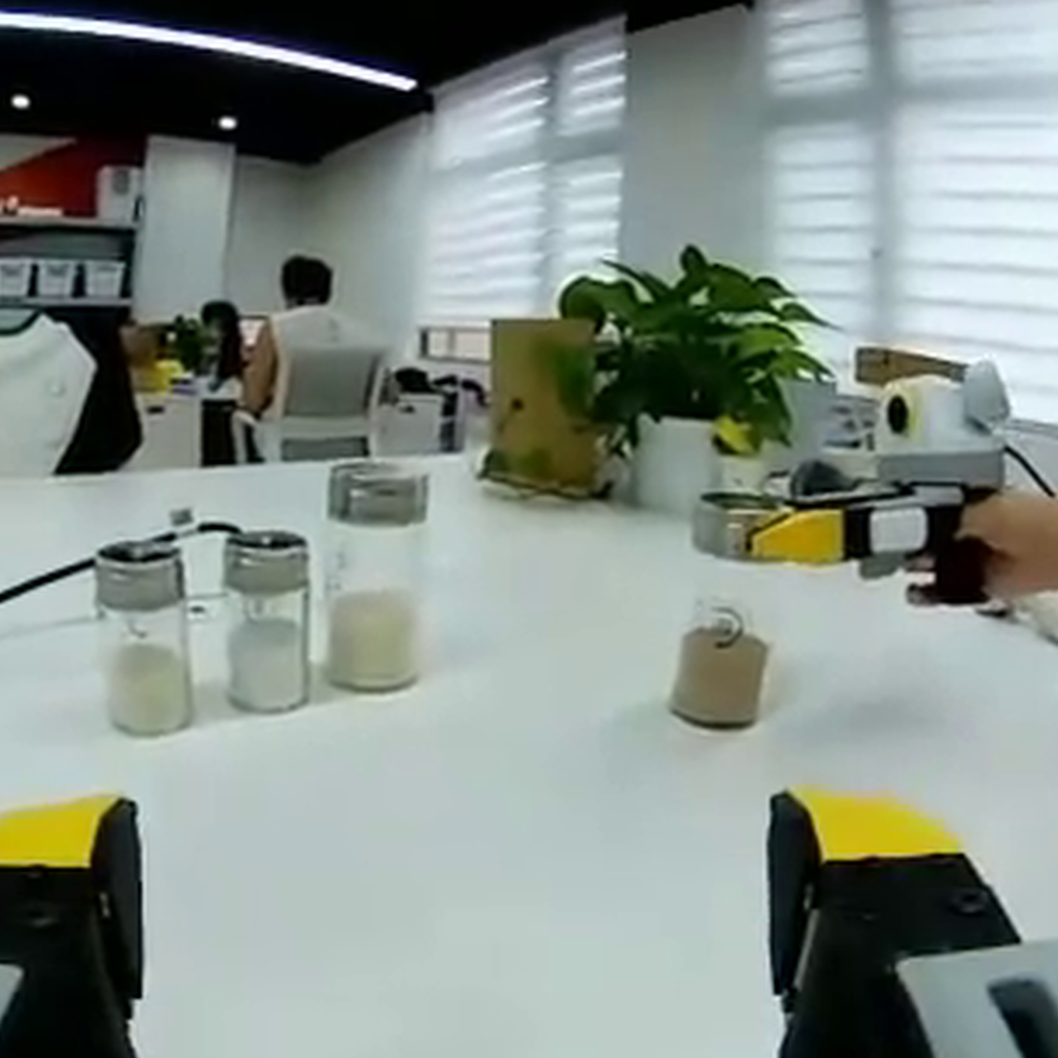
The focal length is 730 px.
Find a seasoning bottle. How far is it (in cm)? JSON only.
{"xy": [379, 501], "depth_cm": 38.2}
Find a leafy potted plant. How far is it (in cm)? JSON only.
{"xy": [695, 352], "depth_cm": 87.7}
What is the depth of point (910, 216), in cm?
201.9
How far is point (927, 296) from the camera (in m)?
2.009
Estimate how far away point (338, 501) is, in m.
0.384
